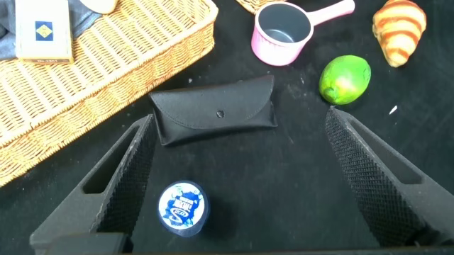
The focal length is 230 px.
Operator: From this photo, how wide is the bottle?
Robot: 4.6 cm
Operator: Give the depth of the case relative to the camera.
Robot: 30.0 cm
